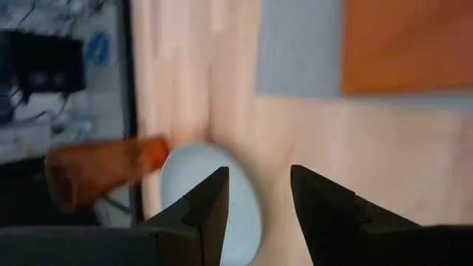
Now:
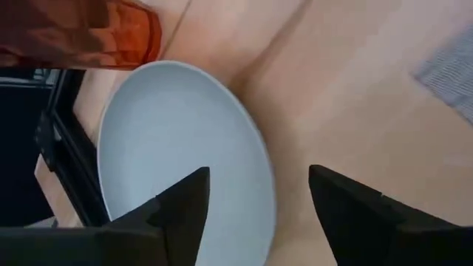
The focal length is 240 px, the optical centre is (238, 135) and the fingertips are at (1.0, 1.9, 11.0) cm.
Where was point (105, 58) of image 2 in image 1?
[147, 168]
